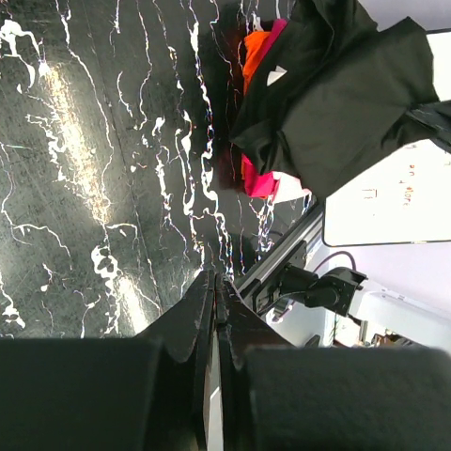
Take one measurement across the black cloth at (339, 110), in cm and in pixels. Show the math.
Real span ≈ 21.6 cm
Edges: (308, 187), (375, 24)
Span in pixels = sqrt((375 - 308)^2 + (187 - 24)^2) = 176 px
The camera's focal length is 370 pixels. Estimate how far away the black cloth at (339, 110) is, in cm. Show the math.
Distance = focal length * real span / span in pixels = 370 * 21.6 / 176 = 45.4 cm
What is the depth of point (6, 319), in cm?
29.4
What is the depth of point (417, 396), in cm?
3.1
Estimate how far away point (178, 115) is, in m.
0.392
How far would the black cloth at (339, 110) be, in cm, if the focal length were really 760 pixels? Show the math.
Distance = focal length * real span / span in pixels = 760 * 21.6 / 176 = 93.3 cm
